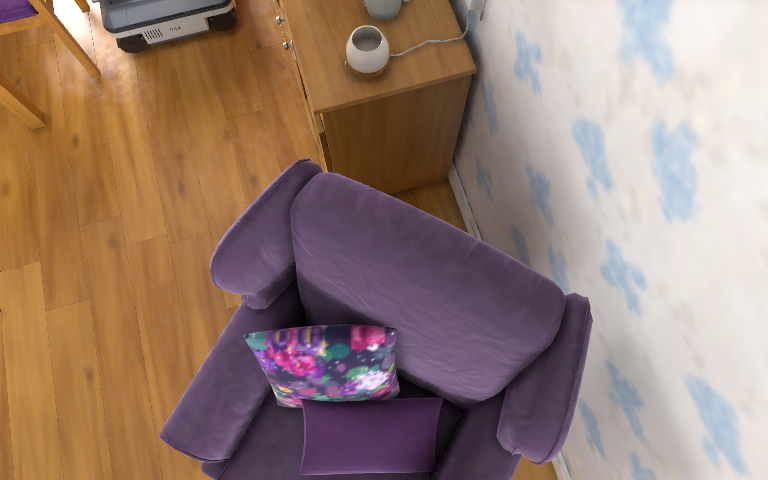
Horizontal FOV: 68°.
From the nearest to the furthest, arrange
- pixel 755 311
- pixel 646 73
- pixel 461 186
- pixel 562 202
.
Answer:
pixel 755 311
pixel 646 73
pixel 562 202
pixel 461 186

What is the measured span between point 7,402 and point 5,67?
1.52 m

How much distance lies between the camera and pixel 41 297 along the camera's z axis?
227.6 centimetres

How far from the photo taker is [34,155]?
2.48 metres

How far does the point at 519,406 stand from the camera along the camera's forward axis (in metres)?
1.29

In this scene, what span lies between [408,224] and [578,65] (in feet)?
1.52

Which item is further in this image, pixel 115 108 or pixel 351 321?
pixel 115 108

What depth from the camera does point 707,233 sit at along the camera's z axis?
0.89m

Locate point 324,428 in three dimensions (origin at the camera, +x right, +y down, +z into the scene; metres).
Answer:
(-0.161, 0.509, 1.541)

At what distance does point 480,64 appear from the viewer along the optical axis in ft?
5.54

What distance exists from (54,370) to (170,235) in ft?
2.18

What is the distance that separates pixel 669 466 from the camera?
1.22 meters

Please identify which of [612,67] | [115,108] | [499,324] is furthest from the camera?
[115,108]

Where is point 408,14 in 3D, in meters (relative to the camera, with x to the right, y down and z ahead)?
(0.074, -0.684, 1.730)

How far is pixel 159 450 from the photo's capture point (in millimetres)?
2090

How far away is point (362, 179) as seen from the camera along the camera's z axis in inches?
86.33

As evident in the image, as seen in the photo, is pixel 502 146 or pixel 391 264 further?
pixel 502 146

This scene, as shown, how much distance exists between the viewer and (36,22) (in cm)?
223.7

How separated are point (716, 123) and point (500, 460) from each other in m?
1.03

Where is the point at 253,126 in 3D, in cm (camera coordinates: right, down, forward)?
(-57.6, -50.1, 251.6)

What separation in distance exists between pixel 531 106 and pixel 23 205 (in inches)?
84.10

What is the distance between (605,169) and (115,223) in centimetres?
199.1

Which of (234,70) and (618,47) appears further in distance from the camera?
(234,70)
